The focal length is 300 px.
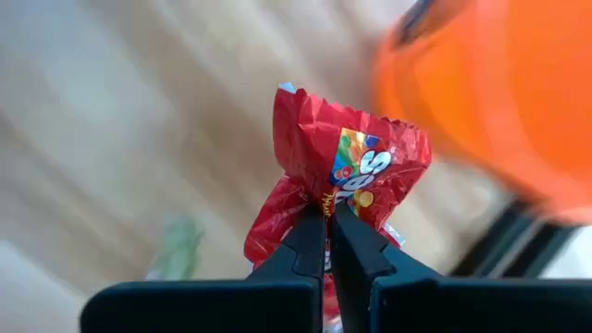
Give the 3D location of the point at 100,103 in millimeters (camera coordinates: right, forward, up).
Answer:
(-129, 189, 41)

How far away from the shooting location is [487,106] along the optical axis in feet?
0.378

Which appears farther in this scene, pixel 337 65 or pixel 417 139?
pixel 337 65

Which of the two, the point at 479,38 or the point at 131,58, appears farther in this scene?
the point at 131,58

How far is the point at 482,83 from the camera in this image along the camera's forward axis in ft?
0.372

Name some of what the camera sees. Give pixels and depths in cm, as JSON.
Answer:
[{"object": "orange bucket", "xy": [504, 103], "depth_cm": 11.4}]

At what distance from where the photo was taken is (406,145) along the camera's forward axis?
0.104 meters

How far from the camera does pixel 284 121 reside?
0.333 ft

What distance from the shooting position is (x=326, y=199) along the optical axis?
0.100 m

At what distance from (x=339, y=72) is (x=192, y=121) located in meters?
0.118

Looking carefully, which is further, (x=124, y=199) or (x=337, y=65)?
(x=337, y=65)

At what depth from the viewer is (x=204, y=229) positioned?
0.218 meters

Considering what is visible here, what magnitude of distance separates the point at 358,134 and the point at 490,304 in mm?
68

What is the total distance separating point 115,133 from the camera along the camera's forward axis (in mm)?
194

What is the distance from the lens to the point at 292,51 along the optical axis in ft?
0.735

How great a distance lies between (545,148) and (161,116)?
0.210 m

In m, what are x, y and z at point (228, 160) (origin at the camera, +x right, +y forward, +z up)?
(-0.054, 0.218, 0.004)

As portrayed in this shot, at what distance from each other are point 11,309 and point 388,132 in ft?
0.817
